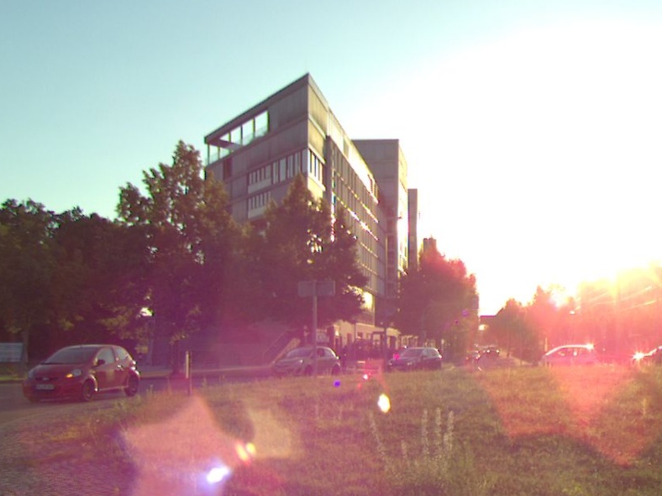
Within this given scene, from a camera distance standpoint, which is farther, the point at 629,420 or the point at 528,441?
the point at 629,420

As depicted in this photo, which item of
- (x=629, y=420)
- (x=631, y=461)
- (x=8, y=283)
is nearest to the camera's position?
(x=631, y=461)

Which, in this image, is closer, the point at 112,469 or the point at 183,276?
the point at 112,469

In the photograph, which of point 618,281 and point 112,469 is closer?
point 112,469

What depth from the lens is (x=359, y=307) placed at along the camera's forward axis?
2267 inches

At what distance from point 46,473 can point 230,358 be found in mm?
67659

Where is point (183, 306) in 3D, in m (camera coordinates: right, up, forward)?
(-8.21, -3.28, 48.57)

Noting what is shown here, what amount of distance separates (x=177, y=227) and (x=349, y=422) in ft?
128

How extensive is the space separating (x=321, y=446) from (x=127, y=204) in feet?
140

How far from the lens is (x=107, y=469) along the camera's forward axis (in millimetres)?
9088

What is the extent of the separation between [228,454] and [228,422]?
3584mm

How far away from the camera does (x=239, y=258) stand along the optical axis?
5364 cm

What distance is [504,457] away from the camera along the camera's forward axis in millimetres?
8251

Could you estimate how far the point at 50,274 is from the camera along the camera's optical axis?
42.8 meters

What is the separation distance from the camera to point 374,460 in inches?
329

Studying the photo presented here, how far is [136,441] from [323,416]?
12.2 feet

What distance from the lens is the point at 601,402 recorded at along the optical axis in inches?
528

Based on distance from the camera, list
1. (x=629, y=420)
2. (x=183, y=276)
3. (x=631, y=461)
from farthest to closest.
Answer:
(x=183, y=276)
(x=629, y=420)
(x=631, y=461)

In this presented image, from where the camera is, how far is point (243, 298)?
49.0m

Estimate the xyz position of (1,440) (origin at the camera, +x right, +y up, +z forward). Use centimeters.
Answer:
(-478, -276, 1264)

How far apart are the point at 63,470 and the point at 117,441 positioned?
1878 millimetres

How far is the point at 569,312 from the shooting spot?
76861 mm

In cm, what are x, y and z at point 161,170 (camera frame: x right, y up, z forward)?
(-946, 417, 4959)
